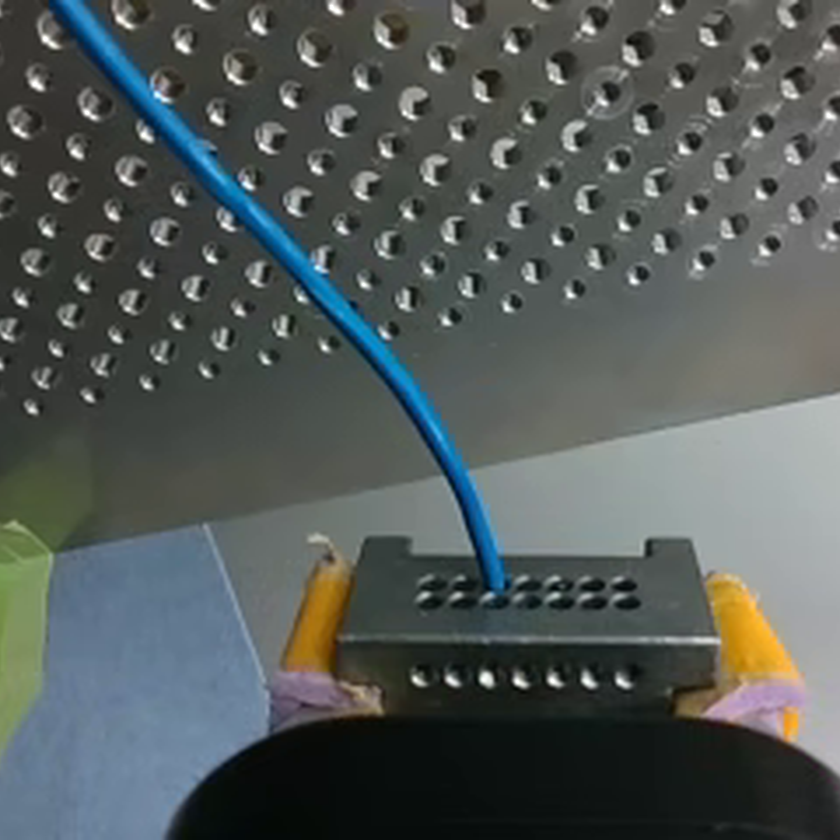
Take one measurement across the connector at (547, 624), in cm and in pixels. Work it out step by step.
True size ≈ 4.0 cm
Edge pixels: (341, 624), (715, 624)
Size in pixels = 715 − 341 = 374 px
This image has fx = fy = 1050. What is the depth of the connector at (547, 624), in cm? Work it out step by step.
Depth = focal length × true size ÷ size in pixels = 1050 × 4.0 ÷ 374 = 11.2 cm
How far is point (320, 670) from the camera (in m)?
0.11
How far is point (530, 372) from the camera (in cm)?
34.8
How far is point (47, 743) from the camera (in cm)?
57.6
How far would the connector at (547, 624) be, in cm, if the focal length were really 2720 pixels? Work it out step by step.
Depth = focal length × true size ÷ size in pixels = 2720 × 4.0 ÷ 374 = 29.1 cm
